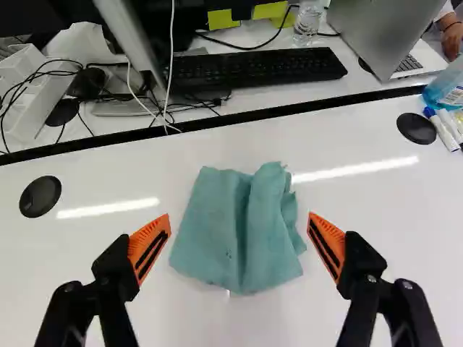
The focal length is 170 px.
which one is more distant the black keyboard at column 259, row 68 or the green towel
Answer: The black keyboard
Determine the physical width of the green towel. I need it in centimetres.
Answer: 19.8 cm
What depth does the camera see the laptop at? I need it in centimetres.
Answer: 38.5 cm
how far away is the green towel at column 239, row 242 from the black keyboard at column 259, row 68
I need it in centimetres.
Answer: 41.1 cm
